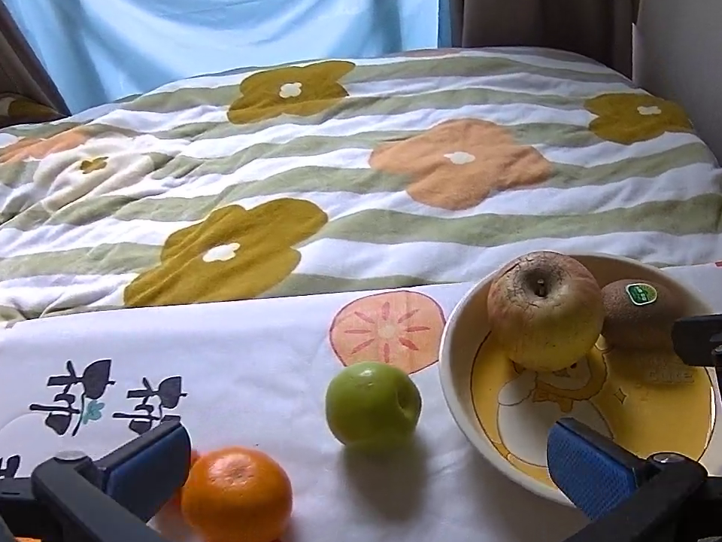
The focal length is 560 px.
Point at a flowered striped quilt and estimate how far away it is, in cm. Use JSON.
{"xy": [413, 168], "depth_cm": 89.0}
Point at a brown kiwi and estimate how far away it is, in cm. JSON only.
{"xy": [642, 311], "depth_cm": 32.8}
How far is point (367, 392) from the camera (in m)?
0.300
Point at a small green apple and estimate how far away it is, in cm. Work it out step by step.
Location: (375, 403)
Endpoints: (326, 404), (421, 404)
Span in the image = 421 - 326 = 95 px
Real span ~ 5.3 cm
Depth = focal length * real span / span in the image = 560 * 5.3 / 95 = 31.2 cm
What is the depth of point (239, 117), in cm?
112.5
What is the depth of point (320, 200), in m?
0.843
